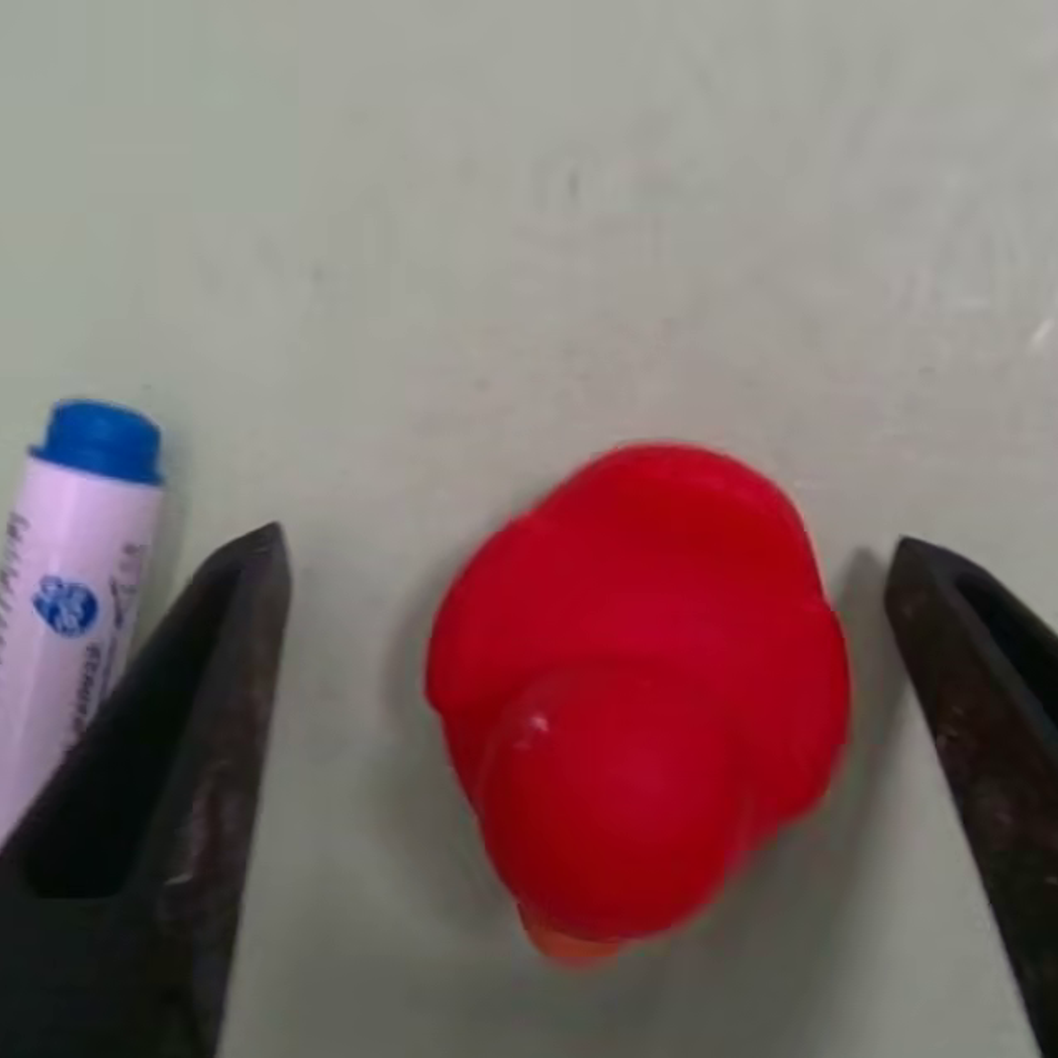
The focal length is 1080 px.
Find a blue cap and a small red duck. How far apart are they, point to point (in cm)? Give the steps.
Blue cap: at (102, 437), depth ≈ 12.3 cm
Small red duck: at (633, 675), depth ≈ 10.3 cm
Offset across the image ≈ 6.4 cm
Depth offset = 12.3 − 10.3 = 2.0 cm
Total distance = √(offset across the image² + depth offset²) = √(6.4² + 2.0²) = 6.7 cm
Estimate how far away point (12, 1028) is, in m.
0.064
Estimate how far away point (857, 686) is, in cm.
13.1
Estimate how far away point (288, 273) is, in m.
0.132
